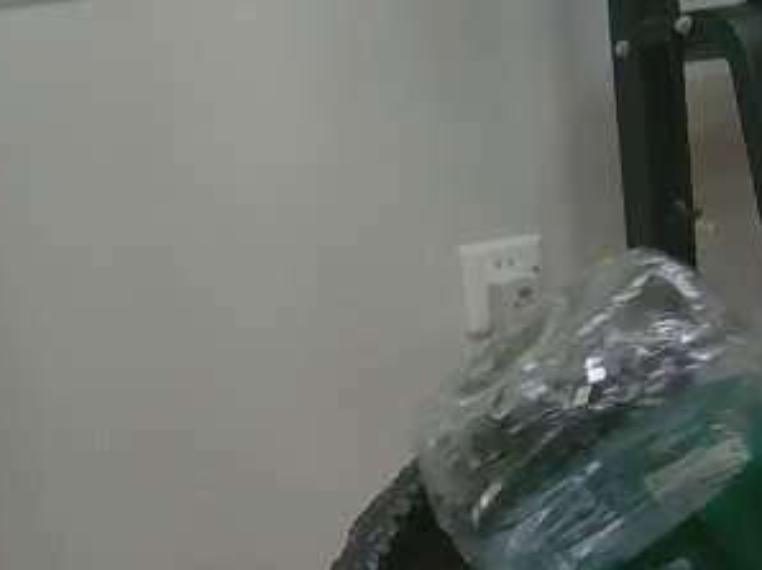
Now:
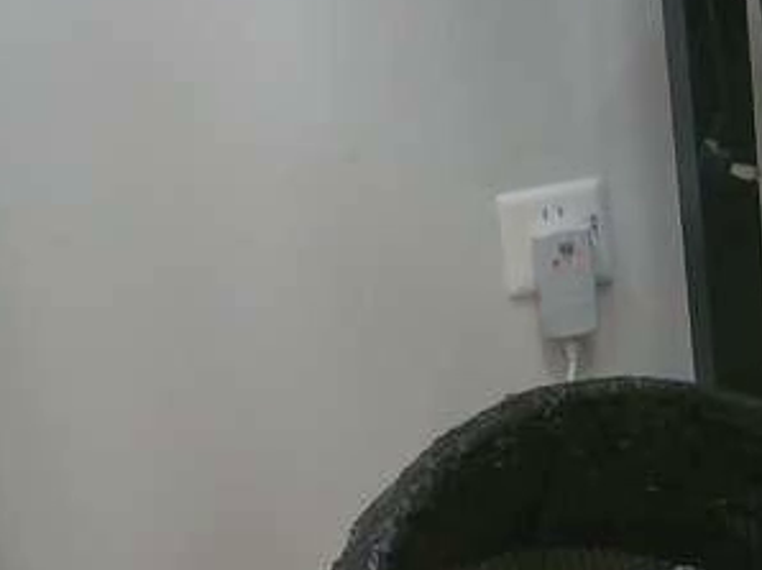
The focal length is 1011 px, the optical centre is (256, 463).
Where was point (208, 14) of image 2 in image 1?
[216, 71]
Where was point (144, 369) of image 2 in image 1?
[142, 401]
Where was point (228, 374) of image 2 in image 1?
[223, 405]
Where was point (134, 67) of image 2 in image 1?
[145, 115]
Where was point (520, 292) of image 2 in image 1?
[477, 331]
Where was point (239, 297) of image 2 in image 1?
[235, 333]
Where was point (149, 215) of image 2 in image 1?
[154, 254]
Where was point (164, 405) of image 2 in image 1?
[161, 436]
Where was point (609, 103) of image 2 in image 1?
[547, 174]
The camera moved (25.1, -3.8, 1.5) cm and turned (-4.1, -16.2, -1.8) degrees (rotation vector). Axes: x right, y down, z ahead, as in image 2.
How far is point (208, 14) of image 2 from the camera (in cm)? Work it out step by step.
Same point in image 1: (216, 71)
Lens distortion: small
Corrected for the turn = (216, 71) rotated by (4.1, 16.2, 1.8) degrees = (525, -26)
Disparity in x = 525 - 208 = 317 px
Pixels from centre = 525 - 256 = 269 px
Depth = (focal length * move right - pixels from centre * move ahead) / disparity = (1011 * 25.1 - 269 * 1.5) / 317 = (25376.1 - 403.5) / 317 = 24972.6 / 317 = 78.8 cm
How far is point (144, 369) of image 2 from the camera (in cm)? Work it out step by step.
Same point in image 1: (142, 401)
Lens distortion: small
Corrected for the turn = (142, 401) rotated by (4.1, 16.2, 1.8) degrees = (434, 328)
Disparity in x = 434 - 144 = 290 px
Pixels from centre = 434 - 256 = 178 px
Depth = (focal length * move right - pixels from centre * move ahead) / disparity = (1011 * 25.1 - 178 * 1.5) / 290 = (25376.1 - 267) / 290 = 25109.1 / 290 = 86.6 cm
